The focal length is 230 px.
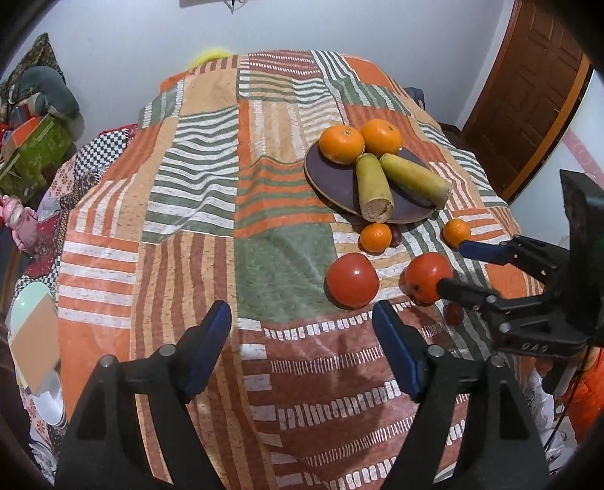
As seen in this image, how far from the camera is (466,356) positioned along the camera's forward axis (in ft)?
0.535

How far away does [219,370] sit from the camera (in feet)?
0.484

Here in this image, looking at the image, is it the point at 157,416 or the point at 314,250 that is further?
the point at 314,250

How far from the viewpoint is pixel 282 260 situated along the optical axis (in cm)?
22.6

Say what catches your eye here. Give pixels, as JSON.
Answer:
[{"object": "wooden door", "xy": [529, 113]}]

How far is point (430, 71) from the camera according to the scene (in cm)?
116.3

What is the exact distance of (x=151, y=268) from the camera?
0.206 meters

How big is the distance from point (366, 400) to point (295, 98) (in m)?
0.499

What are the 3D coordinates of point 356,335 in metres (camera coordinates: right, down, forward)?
(0.046, 0.080, 0.185)

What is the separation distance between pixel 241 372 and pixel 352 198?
220mm

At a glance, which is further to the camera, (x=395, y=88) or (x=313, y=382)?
(x=395, y=88)

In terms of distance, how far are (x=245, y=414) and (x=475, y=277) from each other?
0.917 ft

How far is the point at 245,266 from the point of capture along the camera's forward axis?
0.725ft

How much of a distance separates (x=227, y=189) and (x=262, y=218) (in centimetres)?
7.0

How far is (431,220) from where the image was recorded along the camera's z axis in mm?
269

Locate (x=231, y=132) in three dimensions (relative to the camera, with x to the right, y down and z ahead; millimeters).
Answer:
(-120, -187, 345)

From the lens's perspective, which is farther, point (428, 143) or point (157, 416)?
point (428, 143)

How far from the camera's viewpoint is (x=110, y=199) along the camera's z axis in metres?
0.197
